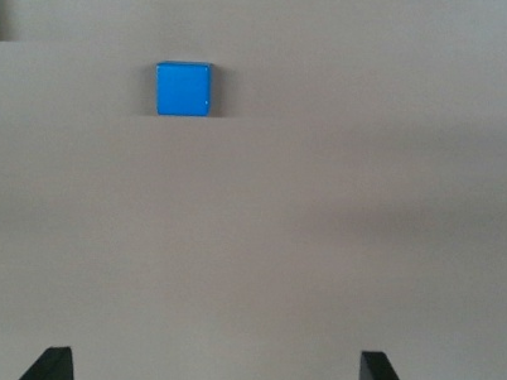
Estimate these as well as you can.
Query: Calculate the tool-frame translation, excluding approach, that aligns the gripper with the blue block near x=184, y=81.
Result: The in-plane displacement from the gripper axis to the blue block near x=184, y=81 amounts to 5.4cm to the left and 12.2cm up.
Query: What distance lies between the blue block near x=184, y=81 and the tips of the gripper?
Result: Measured from the fingertips, the blue block near x=184, y=81 is 35.6cm away.
